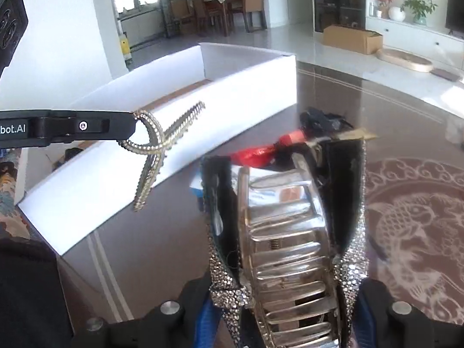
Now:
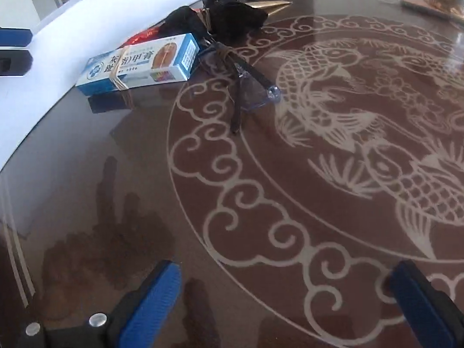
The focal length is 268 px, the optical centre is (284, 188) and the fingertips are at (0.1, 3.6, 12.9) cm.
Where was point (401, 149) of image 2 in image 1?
[453, 301]
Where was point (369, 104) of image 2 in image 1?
[437, 264]
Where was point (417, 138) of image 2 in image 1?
[463, 291]
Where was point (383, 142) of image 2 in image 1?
[443, 295]
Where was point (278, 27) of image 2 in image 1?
[371, 171]
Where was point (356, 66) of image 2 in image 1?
[430, 226]
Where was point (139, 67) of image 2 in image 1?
[264, 197]
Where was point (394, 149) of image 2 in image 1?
[449, 301]
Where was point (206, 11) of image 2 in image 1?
[319, 149]
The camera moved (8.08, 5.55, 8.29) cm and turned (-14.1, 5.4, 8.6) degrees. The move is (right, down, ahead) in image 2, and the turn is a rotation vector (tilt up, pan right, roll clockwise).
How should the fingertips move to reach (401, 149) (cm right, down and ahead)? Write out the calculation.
Same point in image 1: (453, 301)
Lens distortion: too large to triangulate
Depth: about 15.5 cm
Right of the camera: about 7.3 cm
Down from the camera: about -2.4 cm
Offset = (right, down, depth) - fingertips = (7.3, -2.4, 15.5) - (0.1, 3.6, 12.9) = (7.2, -6.0, 2.6) cm
Would closing now pinch that exact spot? no
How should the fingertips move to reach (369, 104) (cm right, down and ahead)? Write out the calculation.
Same point in image 1: (437, 264)
Lens distortion: too large to triangulate
Depth: about 17.9 cm
Right of the camera: about 6.1 cm
Down from the camera: about -6.1 cm
Offset = (right, down, depth) - fingertips = (6.1, -6.1, 17.9) - (0.1, 3.6, 12.9) = (6.0, -9.7, 5.0) cm
Would closing now pinch that exact spot? no
